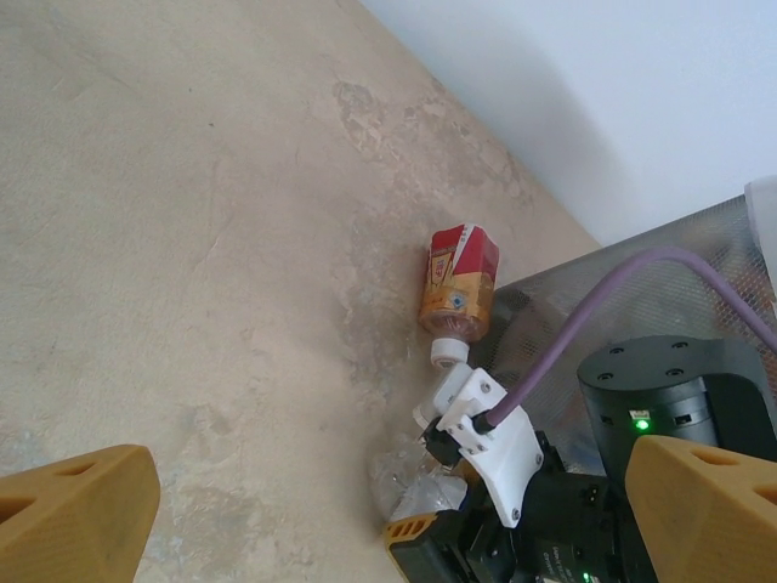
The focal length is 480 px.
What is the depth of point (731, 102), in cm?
60.5
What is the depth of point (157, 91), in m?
0.29
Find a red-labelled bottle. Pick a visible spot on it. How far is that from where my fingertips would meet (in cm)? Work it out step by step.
Where the fingertips would meet: pixel (387, 461), depth ≈ 9.4 cm
Red-labelled bottle: pixel (461, 283), depth ≈ 40.0 cm
Ahead = object depth - fingertip depth = 40.0 - 9.4 = 30.6 cm
Right of the fingertips ≈ 6.5 cm
Down from the fingertips ≈ -3.8 cm
Distance = sqrt(ahead^2 + right^2 + down^2) = sqrt(30.6^2 + 6.5^2 + (-3.8)^2) = 31.5 cm
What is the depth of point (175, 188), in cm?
28.5
